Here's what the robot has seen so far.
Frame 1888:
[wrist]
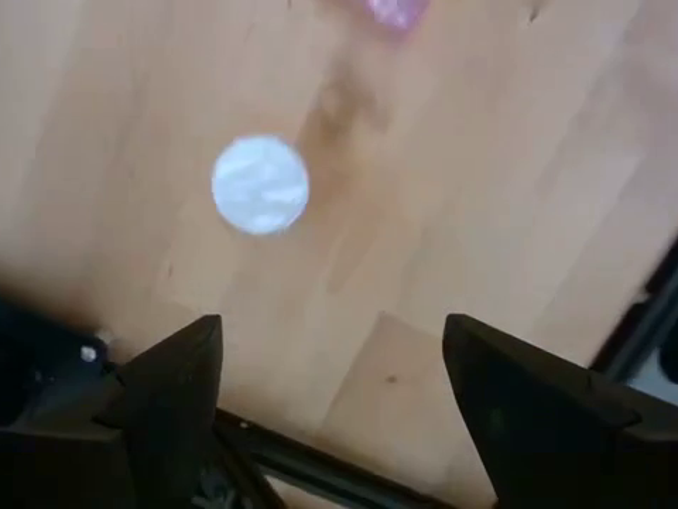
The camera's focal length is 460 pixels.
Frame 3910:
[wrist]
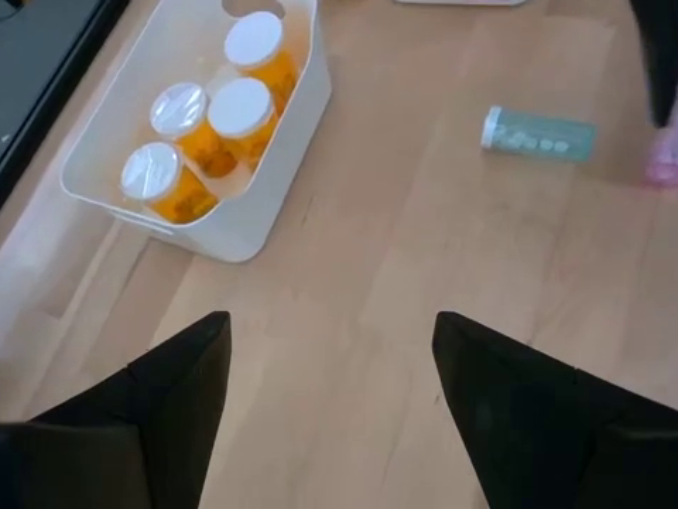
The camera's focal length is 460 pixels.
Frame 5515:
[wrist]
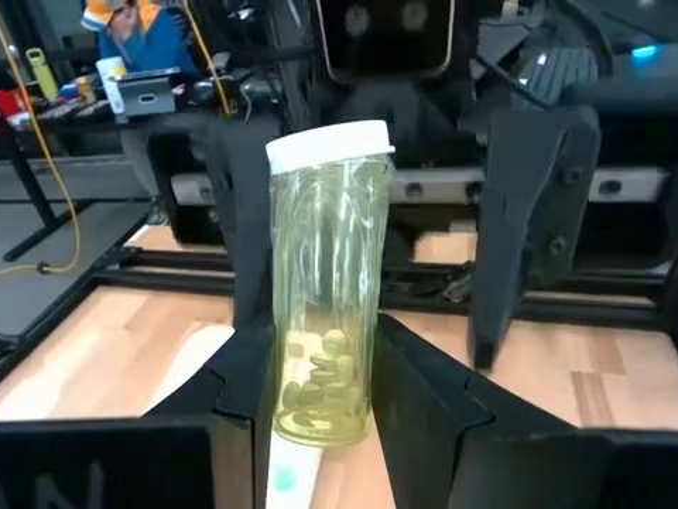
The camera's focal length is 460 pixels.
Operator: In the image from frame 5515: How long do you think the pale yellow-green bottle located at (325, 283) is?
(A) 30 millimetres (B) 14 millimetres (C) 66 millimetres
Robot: C
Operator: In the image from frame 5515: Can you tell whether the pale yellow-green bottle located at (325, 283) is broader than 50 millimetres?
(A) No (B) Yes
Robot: A
